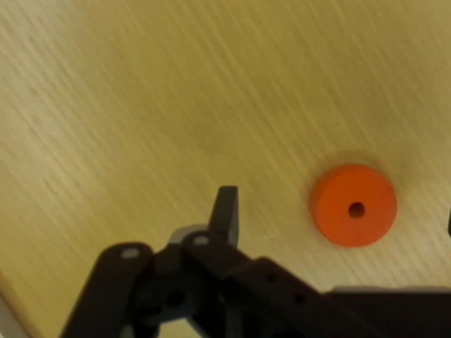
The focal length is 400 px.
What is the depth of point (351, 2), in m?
0.16
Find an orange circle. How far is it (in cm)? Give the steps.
Location: (353, 194)
Edges: (308, 205), (397, 205)
Span in pixels = 397 - 308 = 89 px
Real span ~ 3.8 cm
Depth = focal length * real span / span in pixels = 400 * 3.8 / 89 = 17.1 cm
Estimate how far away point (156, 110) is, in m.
0.17
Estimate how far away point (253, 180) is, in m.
0.18
